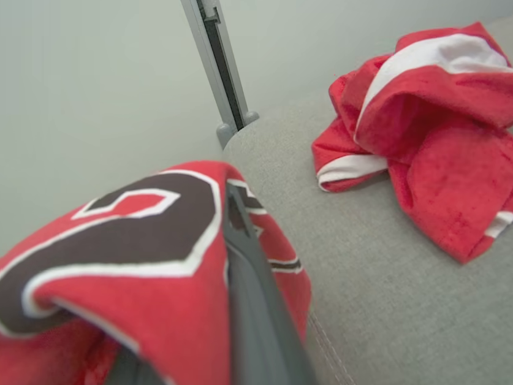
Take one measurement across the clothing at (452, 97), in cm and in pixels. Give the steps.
True span ≈ 15.2 cm
Endpoints: (398, 200), (487, 33)
Span in the image = √((487 − 398)² + (200 − 33)²) = 189 px
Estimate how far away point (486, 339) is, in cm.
16.7
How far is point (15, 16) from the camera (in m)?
0.541
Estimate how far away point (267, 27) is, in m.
0.677
